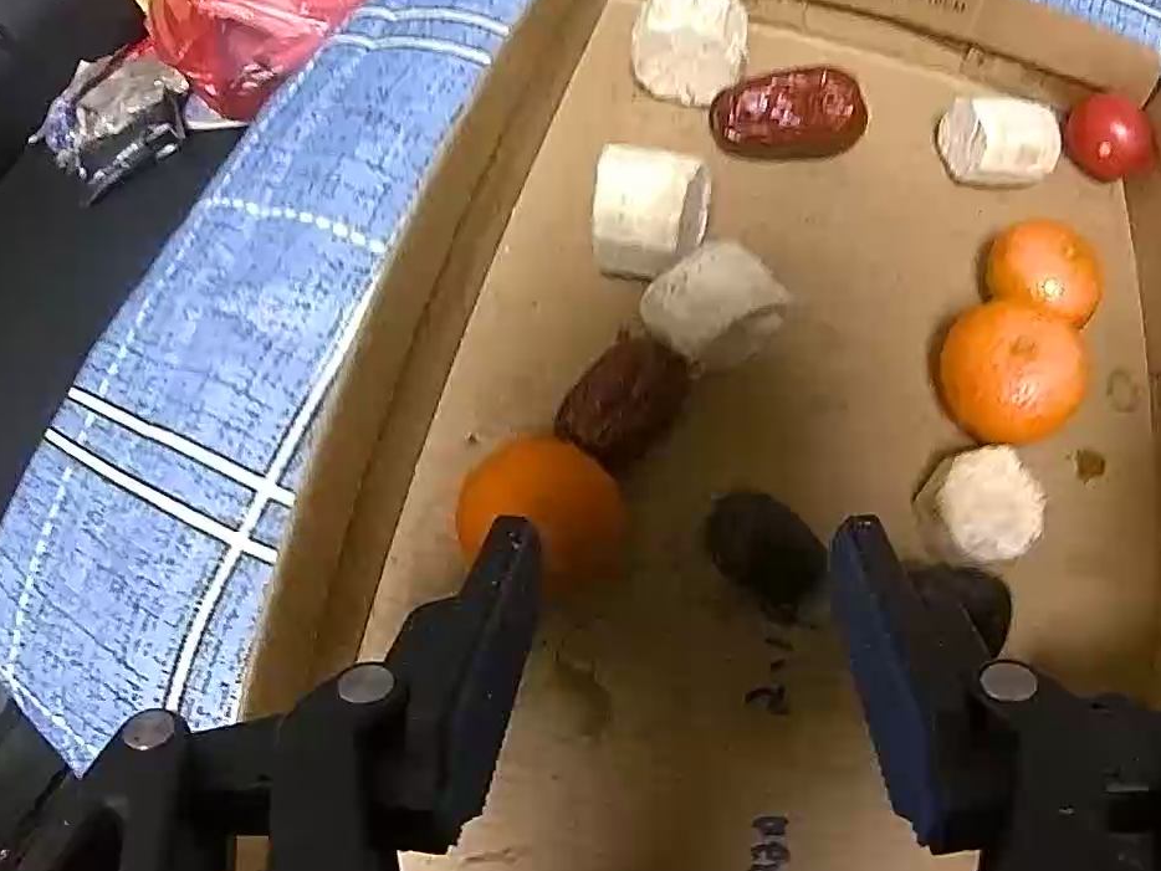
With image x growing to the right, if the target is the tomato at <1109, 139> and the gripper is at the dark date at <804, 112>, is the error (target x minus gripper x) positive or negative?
positive
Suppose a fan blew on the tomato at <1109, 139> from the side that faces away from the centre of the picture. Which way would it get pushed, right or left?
left
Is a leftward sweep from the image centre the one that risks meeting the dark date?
no
